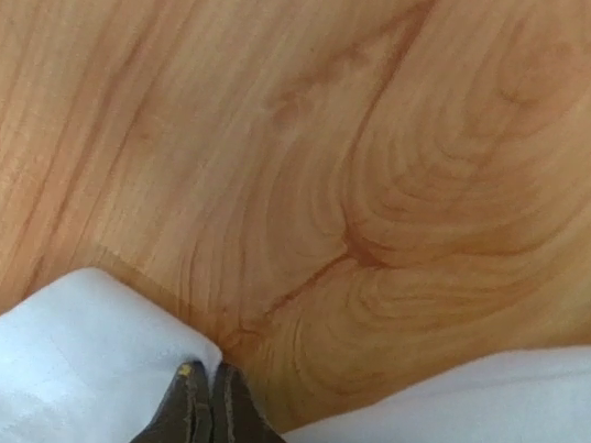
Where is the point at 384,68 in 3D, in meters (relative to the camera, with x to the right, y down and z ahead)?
(0.014, -0.025, 0.126)

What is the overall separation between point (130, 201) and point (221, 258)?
0.078 feet

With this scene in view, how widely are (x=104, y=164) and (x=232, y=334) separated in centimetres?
4.5

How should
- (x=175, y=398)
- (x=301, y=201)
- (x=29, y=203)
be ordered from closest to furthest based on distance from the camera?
(x=175, y=398), (x=301, y=201), (x=29, y=203)

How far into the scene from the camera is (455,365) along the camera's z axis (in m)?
0.13

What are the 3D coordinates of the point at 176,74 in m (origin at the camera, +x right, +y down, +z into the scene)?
(-0.023, -0.028, 0.140)

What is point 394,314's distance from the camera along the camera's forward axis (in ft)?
0.44

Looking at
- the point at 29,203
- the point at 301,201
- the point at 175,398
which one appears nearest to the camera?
the point at 175,398

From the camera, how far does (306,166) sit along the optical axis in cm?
13.4

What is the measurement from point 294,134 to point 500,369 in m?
0.06

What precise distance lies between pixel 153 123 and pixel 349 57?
0.04 metres

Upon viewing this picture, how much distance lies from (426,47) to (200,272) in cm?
6.1

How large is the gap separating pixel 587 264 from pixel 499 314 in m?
0.02

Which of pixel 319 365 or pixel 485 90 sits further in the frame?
pixel 319 365

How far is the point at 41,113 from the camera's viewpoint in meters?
0.15

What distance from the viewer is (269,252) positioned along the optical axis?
141 millimetres

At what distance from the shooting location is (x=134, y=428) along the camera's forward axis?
0.15 meters

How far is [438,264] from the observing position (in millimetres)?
129

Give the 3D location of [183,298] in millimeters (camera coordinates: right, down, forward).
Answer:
(-24, 17, 150)

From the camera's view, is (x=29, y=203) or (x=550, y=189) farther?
(x=29, y=203)

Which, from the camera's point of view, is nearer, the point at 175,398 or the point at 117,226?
the point at 175,398

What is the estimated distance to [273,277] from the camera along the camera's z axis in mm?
142

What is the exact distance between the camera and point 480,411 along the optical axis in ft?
0.43
